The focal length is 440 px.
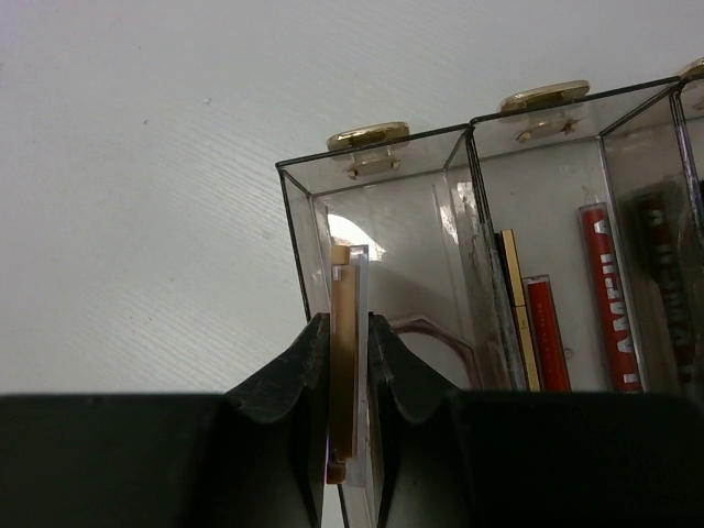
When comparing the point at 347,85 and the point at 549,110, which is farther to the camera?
the point at 347,85

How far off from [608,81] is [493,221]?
95 millimetres

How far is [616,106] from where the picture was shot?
7.02 inches

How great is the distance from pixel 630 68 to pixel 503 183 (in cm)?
8.9

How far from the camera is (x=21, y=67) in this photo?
10.11 inches

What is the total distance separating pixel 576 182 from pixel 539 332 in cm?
8.1

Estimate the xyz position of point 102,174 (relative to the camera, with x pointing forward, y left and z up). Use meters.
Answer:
(0.250, 0.143, 0.051)

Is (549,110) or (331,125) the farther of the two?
(331,125)

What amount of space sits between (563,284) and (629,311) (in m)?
0.035

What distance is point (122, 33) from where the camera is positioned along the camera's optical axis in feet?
0.824

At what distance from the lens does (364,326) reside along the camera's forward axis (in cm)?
12.8

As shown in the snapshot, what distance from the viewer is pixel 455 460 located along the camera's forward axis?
34 mm

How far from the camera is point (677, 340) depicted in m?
0.204

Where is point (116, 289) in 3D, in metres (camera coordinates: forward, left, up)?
(0.248, 0.134, -0.016)

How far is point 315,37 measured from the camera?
240mm

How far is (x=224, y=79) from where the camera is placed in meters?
0.245

